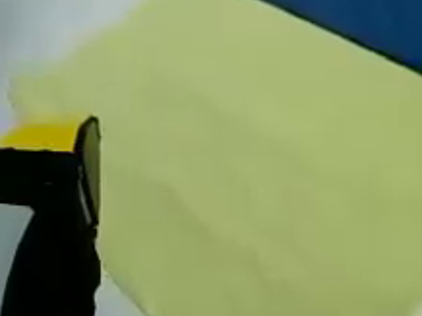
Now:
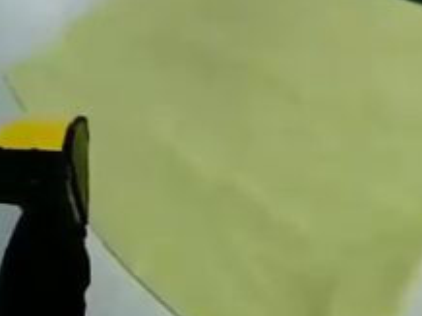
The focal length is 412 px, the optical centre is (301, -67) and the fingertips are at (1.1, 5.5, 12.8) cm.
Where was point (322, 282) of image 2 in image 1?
out of view
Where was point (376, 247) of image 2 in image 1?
[366, 308]
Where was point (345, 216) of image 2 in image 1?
[340, 278]
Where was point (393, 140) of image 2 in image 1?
[390, 215]
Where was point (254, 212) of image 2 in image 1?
[254, 263]
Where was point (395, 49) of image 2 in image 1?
[399, 124]
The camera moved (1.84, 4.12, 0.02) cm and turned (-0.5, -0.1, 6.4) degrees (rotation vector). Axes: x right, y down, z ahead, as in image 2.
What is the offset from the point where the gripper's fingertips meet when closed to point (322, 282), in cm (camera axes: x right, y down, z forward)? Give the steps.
Same point in image 1: out of view, so can't triangulate
Depth ≈ 12.4 cm
Right of the camera ≈ 0.9 cm
Down from the camera ≈ 14.3 cm
From the fingertips = (right, down, depth) − fingertips = (0.9, 14.3, 12.4) − (1.1, 5.5, 12.8) = (-0.2, 8.8, -0.4) cm
Between the fingers? no
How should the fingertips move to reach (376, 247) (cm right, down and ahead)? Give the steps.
Same point in image 1: (366, 308)
Lens distortion: too large to triangulate
Depth ≈ 13.5 cm
Right of the camera ≈ 3.2 cm
Down from the camera ≈ 13.2 cm
From the fingertips = (right, down, depth) − fingertips = (3.2, 13.2, 13.5) − (1.1, 5.5, 12.8) = (2.1, 7.7, 0.7) cm
Between the fingers? no
